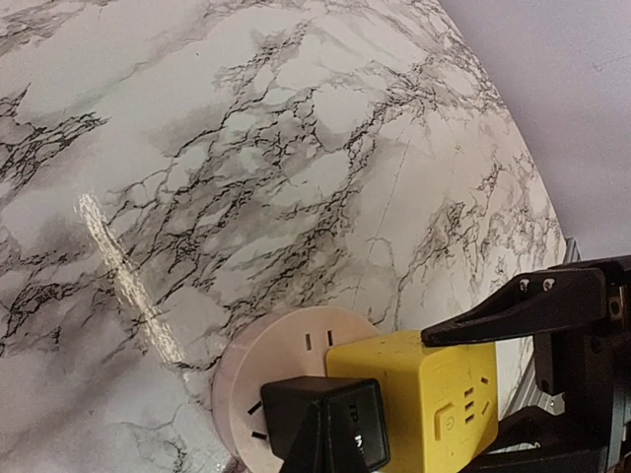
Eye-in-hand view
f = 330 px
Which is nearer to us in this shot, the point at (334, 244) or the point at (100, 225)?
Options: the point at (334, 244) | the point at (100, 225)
the point at (100, 225)
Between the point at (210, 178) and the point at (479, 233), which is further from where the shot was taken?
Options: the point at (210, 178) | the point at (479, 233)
the point at (479, 233)
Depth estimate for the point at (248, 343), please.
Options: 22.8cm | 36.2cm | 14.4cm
14.4cm
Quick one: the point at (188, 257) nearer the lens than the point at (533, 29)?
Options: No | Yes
Yes
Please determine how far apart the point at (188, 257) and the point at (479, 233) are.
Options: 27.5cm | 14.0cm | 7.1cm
27.5cm
